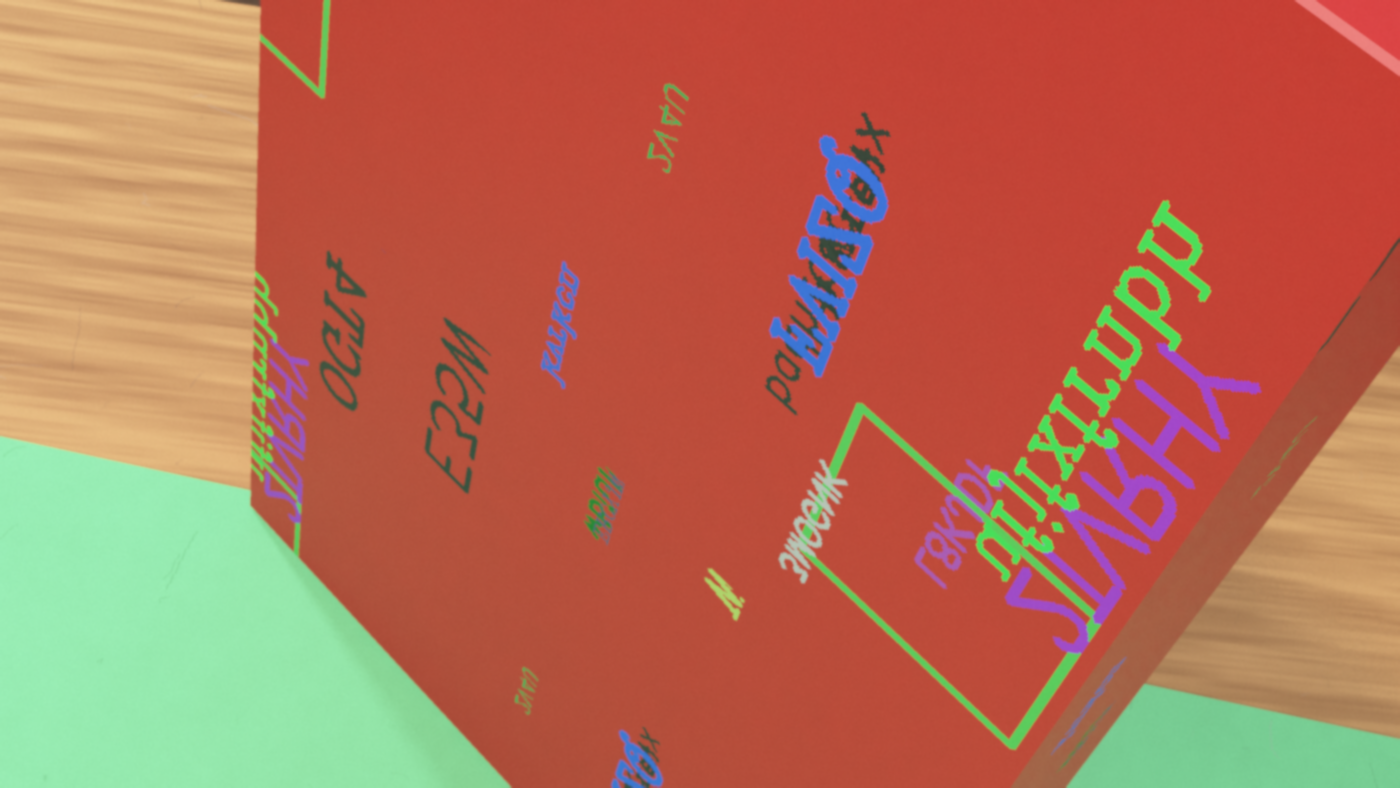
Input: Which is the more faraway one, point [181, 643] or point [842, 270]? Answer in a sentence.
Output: The farther one is point [181, 643].
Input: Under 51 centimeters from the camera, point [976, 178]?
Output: Yes
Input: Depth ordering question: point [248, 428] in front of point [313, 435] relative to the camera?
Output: No
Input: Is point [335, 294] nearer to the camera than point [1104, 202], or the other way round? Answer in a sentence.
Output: Point [1104, 202] is closer to the camera.
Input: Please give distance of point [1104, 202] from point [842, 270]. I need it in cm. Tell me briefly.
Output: Roughly 4.8 centimeters in a straight line.
